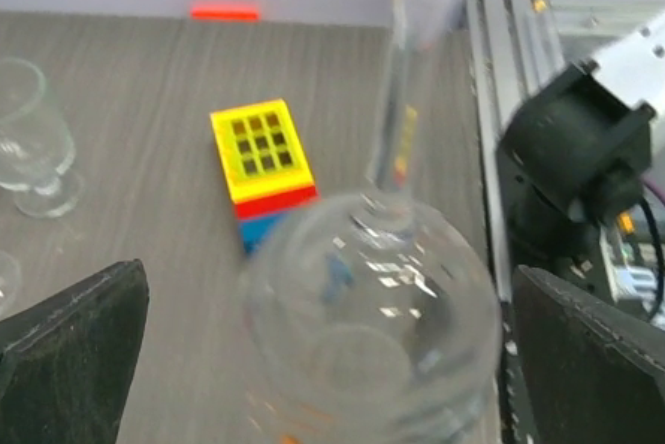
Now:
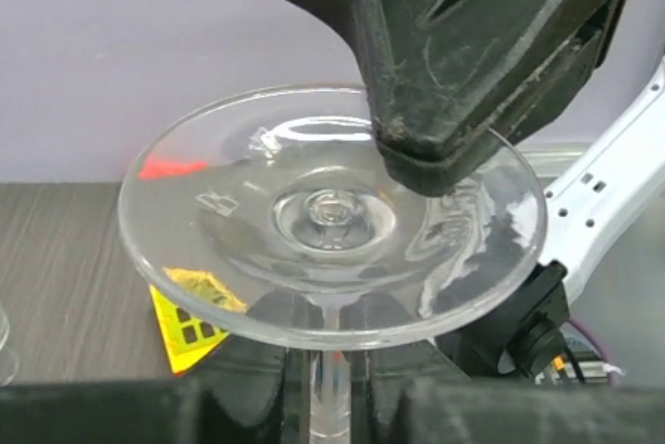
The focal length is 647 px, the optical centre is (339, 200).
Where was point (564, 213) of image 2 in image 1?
[660, 50]
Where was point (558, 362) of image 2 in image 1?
[625, 222]
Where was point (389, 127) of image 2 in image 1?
moved
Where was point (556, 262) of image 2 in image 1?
[645, 104]
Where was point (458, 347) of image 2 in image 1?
[525, 193]
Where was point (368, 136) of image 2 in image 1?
out of view
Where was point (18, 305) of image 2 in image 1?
[83, 131]
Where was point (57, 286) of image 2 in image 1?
[120, 115]
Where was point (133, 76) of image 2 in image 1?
out of view
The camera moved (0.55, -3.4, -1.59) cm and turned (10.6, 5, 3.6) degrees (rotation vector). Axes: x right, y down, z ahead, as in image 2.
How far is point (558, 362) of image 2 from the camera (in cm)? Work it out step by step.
In image 1: (625, 222)
Lens distortion: small
With the camera's turn undone = (625, 222) rotated by (-10.6, -5, -3.6) degrees = (569, 325)
Parallax in y = 325 - 362 = -37 px
Pixels from centre = 325 - 200 = 125 px
Depth = (focal length * move down - pixels from centre * move ahead) / parallax = (647 * (-3.4) - 125 * (-1.59)) / (-37) = (-2199.8 - (-198.75)) / (-37) = -2001.05 / (-37) = 54.1 cm
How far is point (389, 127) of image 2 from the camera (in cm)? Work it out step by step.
In image 1: it moved, so can't triangulate
Estimated depth ~ 11.2 cm
